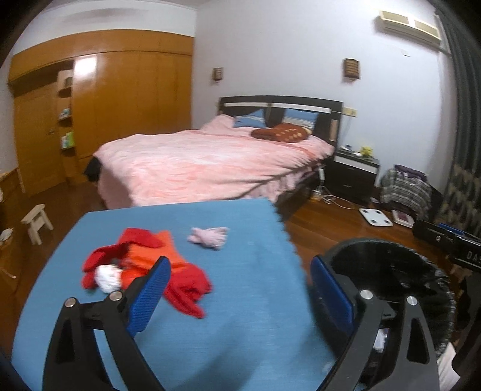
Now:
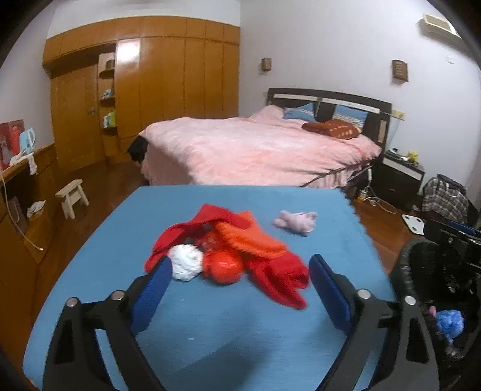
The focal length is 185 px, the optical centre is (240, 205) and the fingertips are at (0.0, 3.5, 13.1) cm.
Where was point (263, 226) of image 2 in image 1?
[177, 244]
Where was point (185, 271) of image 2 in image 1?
[108, 286]
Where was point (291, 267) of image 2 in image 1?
[187, 281]
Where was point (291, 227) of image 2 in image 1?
[202, 243]
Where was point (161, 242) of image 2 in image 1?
[88, 263]
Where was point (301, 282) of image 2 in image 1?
[195, 294]
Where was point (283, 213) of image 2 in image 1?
[195, 230]
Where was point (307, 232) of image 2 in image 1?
[217, 247]
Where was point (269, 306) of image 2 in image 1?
[173, 314]
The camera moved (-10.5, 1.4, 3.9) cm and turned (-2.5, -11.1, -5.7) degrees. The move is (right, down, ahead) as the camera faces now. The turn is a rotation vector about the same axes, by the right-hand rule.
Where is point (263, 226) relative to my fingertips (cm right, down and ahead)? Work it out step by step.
Match in image 1: (177, 244)
Lens distortion: too large to triangulate
Depth ≈ 34.8 cm
Right of the camera ≈ 4.4 cm
Down from the camera ≈ 4.2 cm
Offset = (right, down, depth) − fingertips = (4.4, 4.2, 34.8) − (0.0, 3.5, 13.1) = (4.4, 0.7, 21.7) cm
Between the fingers? no
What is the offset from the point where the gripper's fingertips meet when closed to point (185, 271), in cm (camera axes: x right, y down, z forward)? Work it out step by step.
Match in image 1: (108, 286)
Lens distortion: too large to triangulate
Depth ≈ 22.1 cm
Right of the camera ≈ -7.1 cm
Down from the camera ≈ 8.5 cm
Offset = (right, down, depth) − fingertips = (-7.1, 8.5, 22.1) − (0.0, 3.5, 13.1) = (-7.1, 5.0, 9.0) cm
Between the fingers? no
